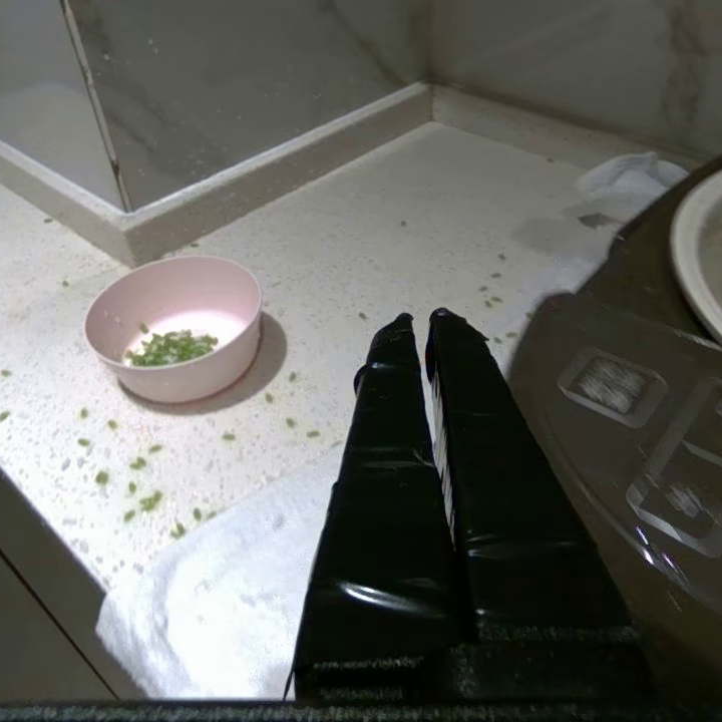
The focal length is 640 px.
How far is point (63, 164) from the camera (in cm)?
56.1
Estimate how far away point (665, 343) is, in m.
0.174
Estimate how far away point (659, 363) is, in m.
0.169
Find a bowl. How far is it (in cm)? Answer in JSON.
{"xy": [192, 292], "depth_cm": 47.7}
